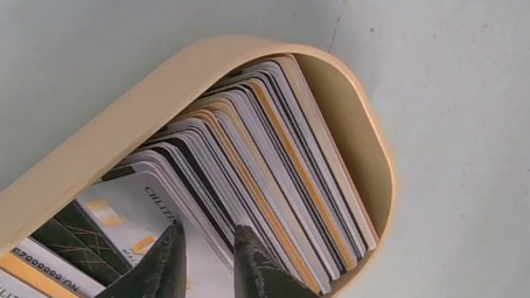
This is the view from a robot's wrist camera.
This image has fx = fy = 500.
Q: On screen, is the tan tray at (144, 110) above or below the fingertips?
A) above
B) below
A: A
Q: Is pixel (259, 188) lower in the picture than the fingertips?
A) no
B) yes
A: A
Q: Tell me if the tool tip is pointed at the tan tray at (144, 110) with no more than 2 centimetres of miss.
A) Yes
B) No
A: B
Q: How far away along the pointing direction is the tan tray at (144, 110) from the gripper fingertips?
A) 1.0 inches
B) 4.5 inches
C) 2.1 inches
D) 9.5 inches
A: A
